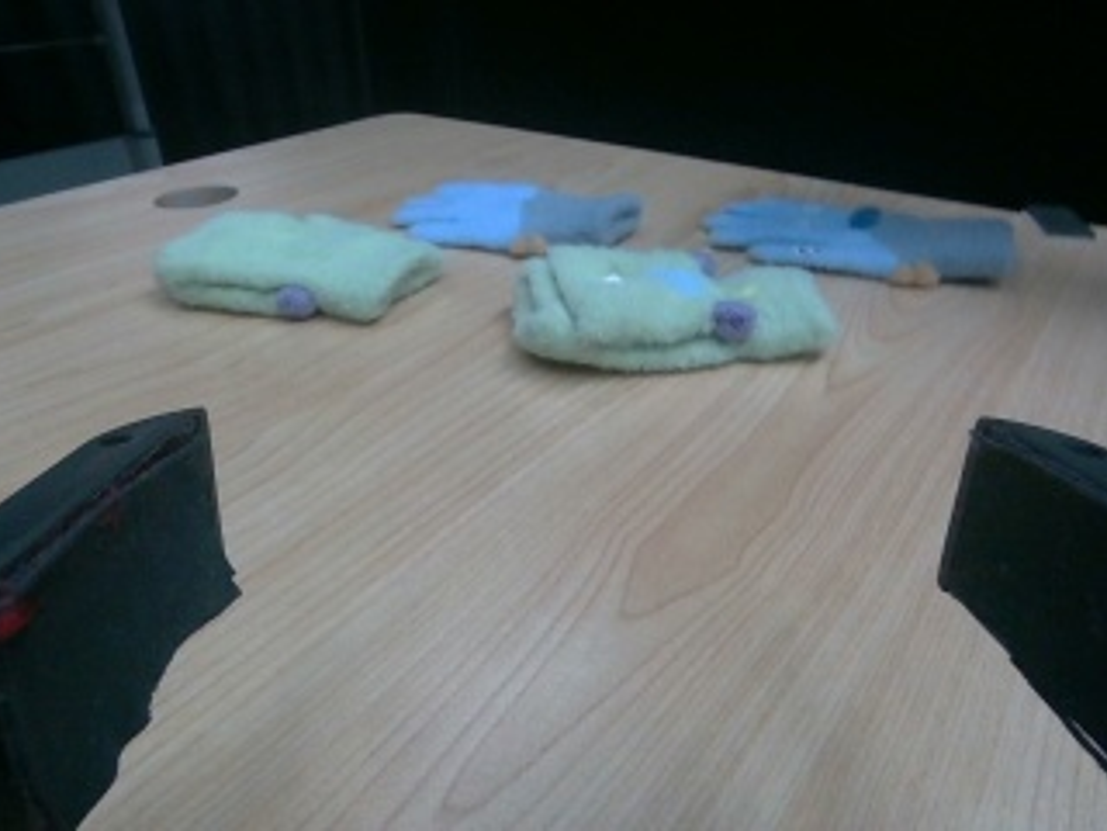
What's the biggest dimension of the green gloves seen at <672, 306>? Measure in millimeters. It's 118 mm long.
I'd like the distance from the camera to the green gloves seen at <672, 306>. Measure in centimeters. Close to 26.2 cm.
